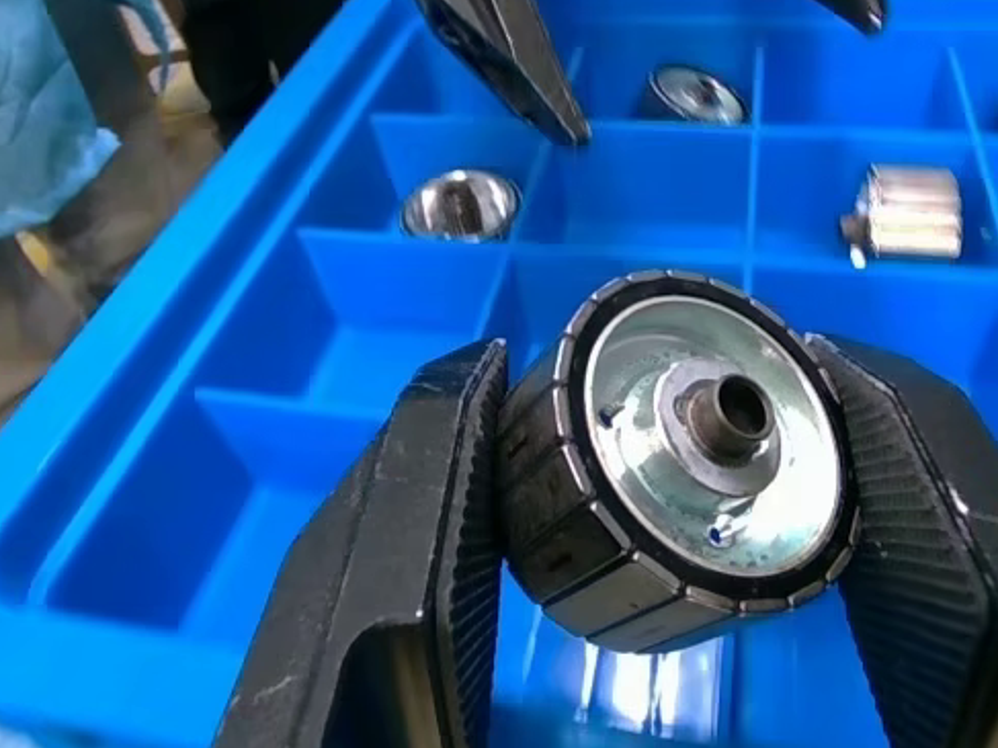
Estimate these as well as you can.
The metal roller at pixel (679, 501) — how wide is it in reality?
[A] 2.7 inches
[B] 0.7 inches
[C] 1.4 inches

C

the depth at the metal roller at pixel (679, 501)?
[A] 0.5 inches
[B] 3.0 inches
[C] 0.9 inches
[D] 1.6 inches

B

